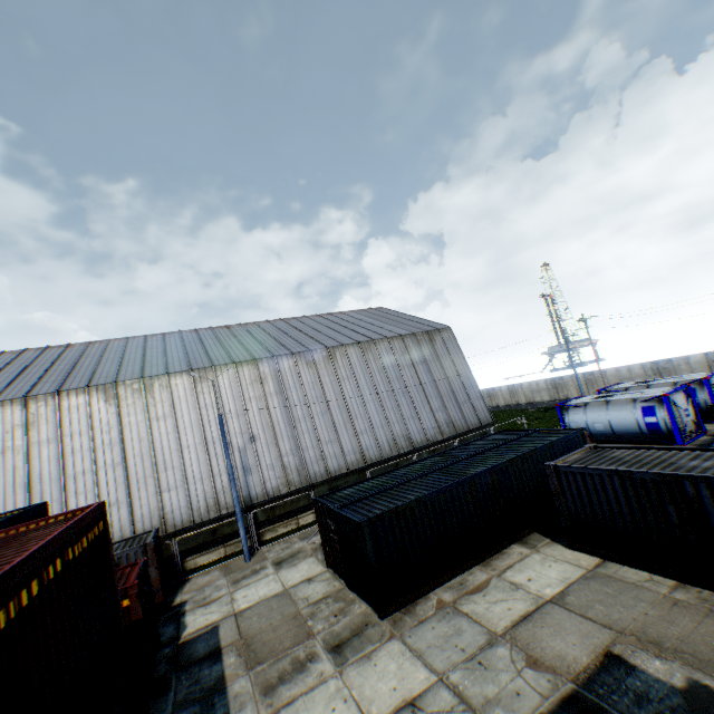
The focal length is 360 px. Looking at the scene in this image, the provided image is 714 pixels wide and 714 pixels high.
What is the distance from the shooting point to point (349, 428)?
26.6m

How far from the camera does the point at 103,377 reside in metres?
23.2

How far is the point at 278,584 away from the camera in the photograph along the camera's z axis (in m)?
15.3

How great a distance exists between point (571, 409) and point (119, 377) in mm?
30957

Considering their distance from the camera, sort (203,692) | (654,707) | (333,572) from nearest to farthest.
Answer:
(654,707) < (203,692) < (333,572)

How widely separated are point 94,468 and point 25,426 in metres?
4.40

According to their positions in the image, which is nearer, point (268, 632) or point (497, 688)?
point (497, 688)

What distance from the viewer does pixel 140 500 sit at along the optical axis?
2034 cm

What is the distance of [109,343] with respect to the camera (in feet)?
103

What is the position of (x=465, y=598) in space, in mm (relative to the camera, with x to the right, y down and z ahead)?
(3432, 7622, 11266)

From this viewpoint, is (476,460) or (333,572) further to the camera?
(476,460)

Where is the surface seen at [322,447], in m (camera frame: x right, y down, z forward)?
(-2.41, 6.44, 25.30)

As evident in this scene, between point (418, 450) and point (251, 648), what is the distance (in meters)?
18.6

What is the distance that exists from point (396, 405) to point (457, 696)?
2127cm

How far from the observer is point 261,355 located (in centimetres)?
2712

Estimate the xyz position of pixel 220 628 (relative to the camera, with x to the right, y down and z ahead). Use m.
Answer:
(-4.96, 9.85, 12.95)

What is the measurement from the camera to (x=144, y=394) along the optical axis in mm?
22609

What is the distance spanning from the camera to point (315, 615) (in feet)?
40.5

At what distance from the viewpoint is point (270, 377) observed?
26.1m

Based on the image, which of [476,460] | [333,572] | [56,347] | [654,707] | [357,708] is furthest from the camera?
[56,347]

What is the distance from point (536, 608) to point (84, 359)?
31.4m

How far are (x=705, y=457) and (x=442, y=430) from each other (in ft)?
64.3

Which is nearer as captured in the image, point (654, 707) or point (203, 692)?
point (654, 707)
